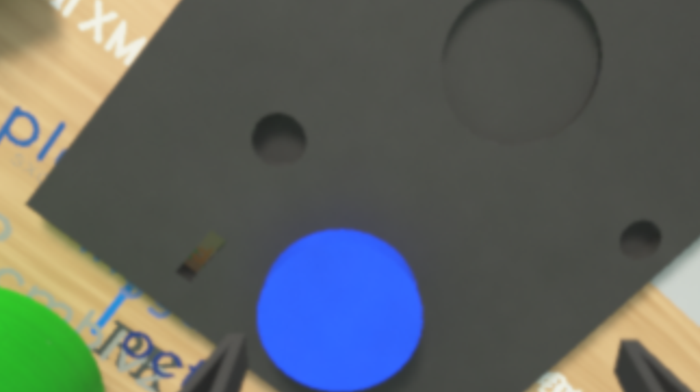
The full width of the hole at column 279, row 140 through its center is 1.7 cm.
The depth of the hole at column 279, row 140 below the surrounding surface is 0.7 cm.
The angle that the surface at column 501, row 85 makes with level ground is 0 deg.
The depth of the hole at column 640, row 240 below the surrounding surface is 0.7 cm.
